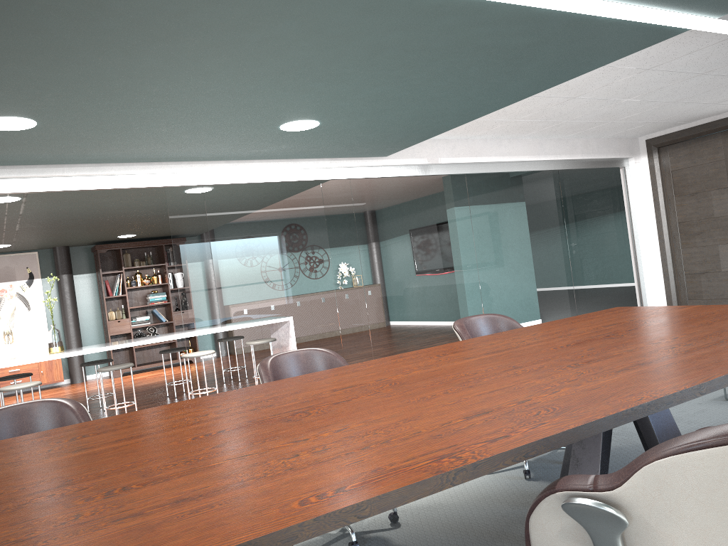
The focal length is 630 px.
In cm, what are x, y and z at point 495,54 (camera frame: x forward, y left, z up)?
(303, -63, 105)

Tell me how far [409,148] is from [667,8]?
9.85 feet

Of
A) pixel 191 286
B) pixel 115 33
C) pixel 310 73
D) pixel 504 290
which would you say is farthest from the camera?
pixel 504 290

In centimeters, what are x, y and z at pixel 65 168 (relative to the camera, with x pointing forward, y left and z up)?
(416, 197, 69)

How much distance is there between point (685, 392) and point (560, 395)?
282 millimetres

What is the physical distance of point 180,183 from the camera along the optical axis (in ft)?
15.1

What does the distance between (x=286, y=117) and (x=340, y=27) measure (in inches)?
50.9

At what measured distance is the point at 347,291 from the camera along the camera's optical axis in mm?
5269

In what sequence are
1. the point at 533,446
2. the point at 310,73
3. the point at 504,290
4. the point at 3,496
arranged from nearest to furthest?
1. the point at 533,446
2. the point at 3,496
3. the point at 310,73
4. the point at 504,290

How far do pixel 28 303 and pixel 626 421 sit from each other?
9563 mm

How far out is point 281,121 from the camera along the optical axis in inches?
148

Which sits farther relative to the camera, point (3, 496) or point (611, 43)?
point (611, 43)

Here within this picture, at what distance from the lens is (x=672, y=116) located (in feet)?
20.2

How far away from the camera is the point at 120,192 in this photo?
5438mm

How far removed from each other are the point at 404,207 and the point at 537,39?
280 centimetres

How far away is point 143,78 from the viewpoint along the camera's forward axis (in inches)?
107

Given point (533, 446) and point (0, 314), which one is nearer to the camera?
point (533, 446)

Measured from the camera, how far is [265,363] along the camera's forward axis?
274 centimetres

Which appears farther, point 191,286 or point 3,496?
point 191,286

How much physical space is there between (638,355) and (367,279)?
11.5ft

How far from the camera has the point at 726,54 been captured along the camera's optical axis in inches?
164

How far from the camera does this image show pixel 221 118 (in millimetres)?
3522

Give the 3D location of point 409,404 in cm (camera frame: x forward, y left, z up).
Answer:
(171, -12, -36)
